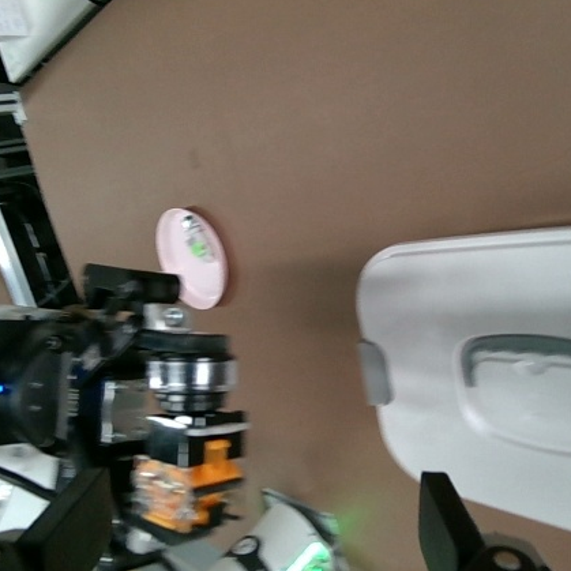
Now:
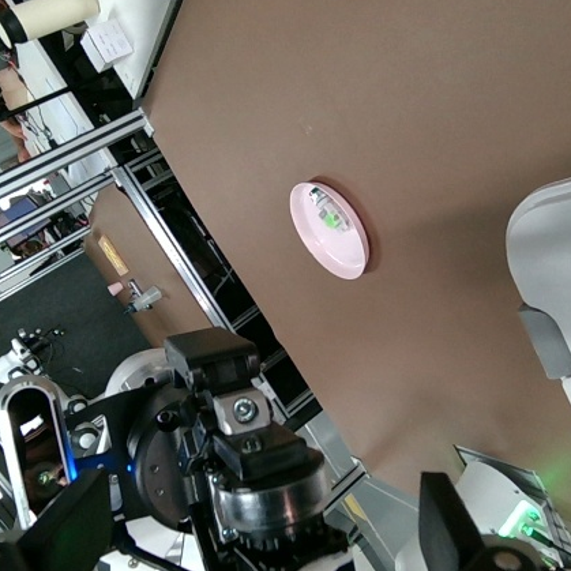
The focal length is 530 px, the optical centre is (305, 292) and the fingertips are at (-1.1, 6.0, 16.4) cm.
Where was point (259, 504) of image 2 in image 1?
[191, 372]
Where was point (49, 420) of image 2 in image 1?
out of view
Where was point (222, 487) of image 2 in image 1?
[158, 358]
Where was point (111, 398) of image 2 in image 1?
out of view
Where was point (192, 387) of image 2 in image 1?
[124, 296]
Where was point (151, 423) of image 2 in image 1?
[35, 347]
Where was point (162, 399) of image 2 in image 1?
[48, 329]
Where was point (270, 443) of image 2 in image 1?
[199, 334]
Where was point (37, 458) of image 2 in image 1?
out of view
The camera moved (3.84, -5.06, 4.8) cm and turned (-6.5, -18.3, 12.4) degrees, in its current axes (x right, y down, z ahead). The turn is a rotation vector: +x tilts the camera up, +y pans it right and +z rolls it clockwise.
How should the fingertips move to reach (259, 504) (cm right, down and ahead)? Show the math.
Match in image 1: (191, 372)
Lens distortion: small
Without the rotation = (191, 372) rotated by (6.5, 18.3, -12.4) degrees = (374, 314)
Disparity in y = 314 − 504 = -190 px
Pixels from centre = 314 − 292 = 22 px
Depth = (focal length × move down − pixels from centre × move ahead) ÷ disparity = (530 × (-5.06) − 22 × 4.8) ÷ (-190) = (-2681.8 − 105.6) ÷ (-190) = -2787.4 ÷ (-190) = 14.7 cm
Right of the camera = (x − centre x) × depth ÷ focal length = (259 − 305) × 14.7 ÷ 530 = -1.3 cm
Down from the camera = (y − centre y) × depth ÷ focal length = (504 − 292) × 14.7 ÷ 530 = 5.9 cm
Offset = (right, down, depth) − fingertips = (-1.3, 5.9, 14.7) − (-1.1, 6.0, 16.4) = (-0.2, -0.1, -1.7) cm
Between the fingers? yes
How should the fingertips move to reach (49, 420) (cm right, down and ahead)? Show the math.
Match in image 1: out of view, so can't triangulate
Depth ≈ 26.6 cm
Right of the camera ≈ -13.0 cm
Down from the camera ≈ 6.5 cm
Offset = (right, down, depth) − fingertips = (-13.0, 6.5, 26.6) − (-1.1, 6.0, 16.4) = (-11.9, 0.5, 10.2) cm
Between the fingers? no
